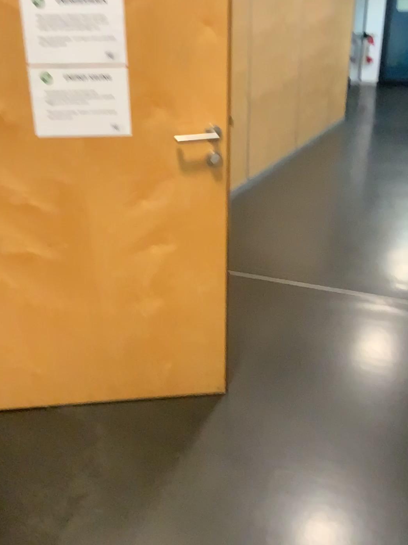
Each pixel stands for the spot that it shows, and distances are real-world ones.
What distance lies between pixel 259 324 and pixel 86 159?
4.09ft

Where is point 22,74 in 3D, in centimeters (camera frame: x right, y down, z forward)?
(-55, -60, 188)

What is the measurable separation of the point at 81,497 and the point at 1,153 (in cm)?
111

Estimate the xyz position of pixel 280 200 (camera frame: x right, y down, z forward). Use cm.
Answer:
(56, -53, 459)

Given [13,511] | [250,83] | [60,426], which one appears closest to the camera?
[13,511]

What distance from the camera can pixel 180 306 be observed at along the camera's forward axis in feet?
7.51

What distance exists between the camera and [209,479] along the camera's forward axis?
6.67ft

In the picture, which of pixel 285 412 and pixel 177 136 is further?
pixel 285 412

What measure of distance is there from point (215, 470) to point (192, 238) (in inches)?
30.7

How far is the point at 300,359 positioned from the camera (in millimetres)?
2634

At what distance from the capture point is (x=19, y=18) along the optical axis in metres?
1.80

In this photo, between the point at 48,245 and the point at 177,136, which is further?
the point at 48,245

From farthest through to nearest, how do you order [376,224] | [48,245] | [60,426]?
1. [376,224]
2. [60,426]
3. [48,245]

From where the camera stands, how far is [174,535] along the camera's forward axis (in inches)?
72.3

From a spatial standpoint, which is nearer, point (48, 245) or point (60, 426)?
point (48, 245)

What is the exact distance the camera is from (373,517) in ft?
6.17

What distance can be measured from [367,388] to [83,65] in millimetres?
1581

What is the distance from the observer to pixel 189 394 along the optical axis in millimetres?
2436

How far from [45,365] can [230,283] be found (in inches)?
47.2

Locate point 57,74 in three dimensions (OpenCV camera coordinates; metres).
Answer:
(-0.44, -0.60, 1.88)

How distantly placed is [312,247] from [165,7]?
7.03ft

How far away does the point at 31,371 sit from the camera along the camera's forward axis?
7.72 ft

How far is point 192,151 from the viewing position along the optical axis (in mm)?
2027
